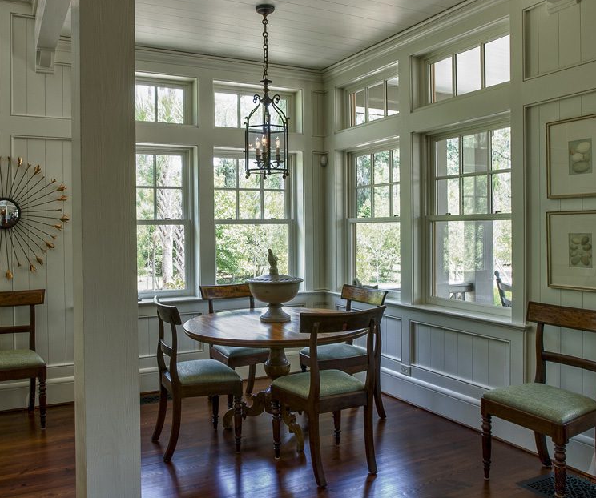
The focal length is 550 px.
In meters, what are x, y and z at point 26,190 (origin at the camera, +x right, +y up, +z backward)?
(-2.06, 0.44, -4.06)

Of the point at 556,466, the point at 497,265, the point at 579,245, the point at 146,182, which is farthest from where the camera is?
the point at 146,182

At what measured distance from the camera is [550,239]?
3.29 metres

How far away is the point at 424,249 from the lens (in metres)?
4.30

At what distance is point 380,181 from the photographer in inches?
190

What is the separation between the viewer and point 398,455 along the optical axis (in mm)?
3308

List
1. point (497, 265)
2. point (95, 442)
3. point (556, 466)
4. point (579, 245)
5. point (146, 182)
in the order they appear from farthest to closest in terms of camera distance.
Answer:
1. point (146, 182)
2. point (497, 265)
3. point (579, 245)
4. point (556, 466)
5. point (95, 442)

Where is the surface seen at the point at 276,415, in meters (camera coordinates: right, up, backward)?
(-0.13, -0.99, -3.26)

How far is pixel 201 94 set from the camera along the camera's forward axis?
480cm

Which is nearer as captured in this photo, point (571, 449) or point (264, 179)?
point (571, 449)

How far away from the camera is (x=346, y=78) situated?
5067mm

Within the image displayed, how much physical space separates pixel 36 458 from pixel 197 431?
1.02 metres

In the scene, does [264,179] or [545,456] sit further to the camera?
[264,179]

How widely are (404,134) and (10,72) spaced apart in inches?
118

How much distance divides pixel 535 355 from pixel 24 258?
361 centimetres

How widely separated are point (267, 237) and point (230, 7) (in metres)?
2.14

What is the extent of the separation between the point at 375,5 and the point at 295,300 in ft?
8.67

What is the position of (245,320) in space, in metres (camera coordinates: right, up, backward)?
(-0.36, -0.49, -3.70)

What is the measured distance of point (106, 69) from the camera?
1.81 meters

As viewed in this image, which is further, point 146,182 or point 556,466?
point 146,182

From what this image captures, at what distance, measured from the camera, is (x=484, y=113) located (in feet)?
12.1

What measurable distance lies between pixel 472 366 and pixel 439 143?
1.66m

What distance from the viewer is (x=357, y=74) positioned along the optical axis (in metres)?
4.92
